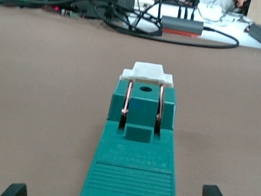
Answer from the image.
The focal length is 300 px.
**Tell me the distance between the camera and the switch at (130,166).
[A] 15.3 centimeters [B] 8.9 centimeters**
A

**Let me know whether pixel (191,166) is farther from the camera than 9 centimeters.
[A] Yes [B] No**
A

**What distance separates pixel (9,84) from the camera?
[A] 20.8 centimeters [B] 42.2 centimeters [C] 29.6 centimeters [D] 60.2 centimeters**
C

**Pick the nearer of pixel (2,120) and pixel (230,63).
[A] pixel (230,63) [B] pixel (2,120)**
B

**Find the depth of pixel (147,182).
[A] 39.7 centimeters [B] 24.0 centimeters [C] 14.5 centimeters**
C

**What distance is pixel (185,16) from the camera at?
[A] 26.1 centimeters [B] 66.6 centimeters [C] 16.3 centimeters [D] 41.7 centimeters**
B

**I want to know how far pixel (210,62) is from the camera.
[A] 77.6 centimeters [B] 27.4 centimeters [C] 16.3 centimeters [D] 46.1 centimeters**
D

